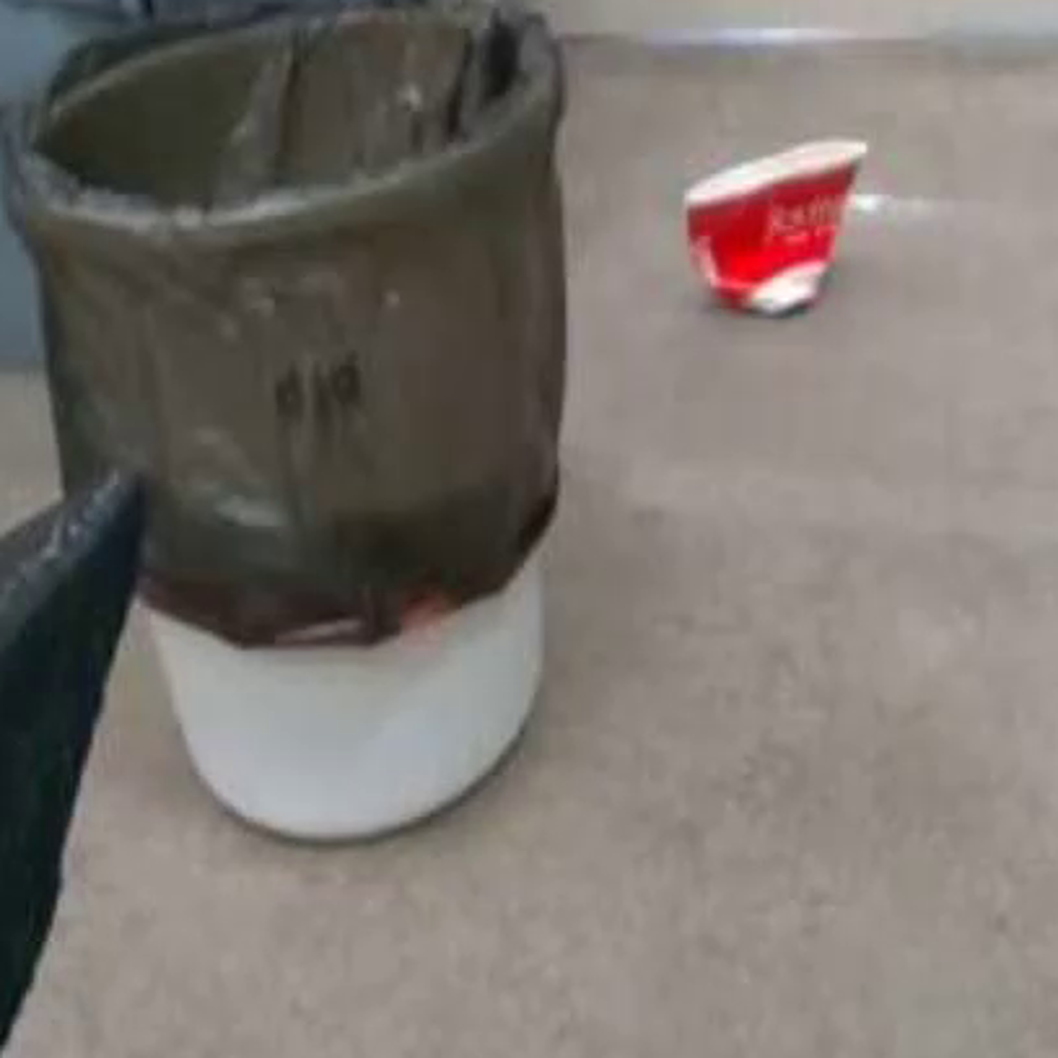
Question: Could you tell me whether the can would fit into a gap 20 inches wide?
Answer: Yes.

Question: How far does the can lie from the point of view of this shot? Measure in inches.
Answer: 19.8 inches.

